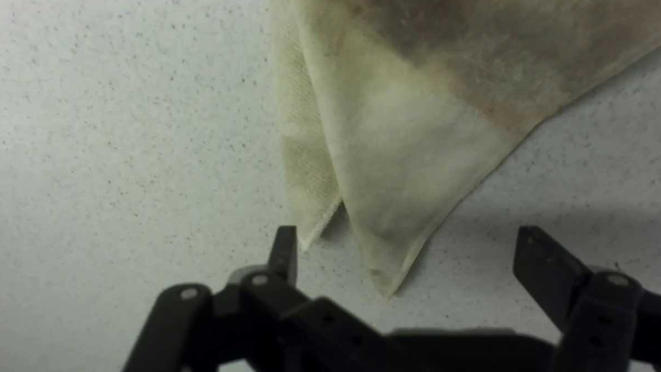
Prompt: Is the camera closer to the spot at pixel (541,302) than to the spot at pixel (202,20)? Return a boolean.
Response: true

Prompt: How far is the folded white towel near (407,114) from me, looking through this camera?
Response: 19.5 cm

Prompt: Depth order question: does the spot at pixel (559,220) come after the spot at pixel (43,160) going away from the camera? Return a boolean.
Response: false

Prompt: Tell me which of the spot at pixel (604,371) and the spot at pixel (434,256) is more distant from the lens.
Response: the spot at pixel (434,256)

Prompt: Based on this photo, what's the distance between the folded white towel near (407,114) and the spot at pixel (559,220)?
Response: 10.0 cm

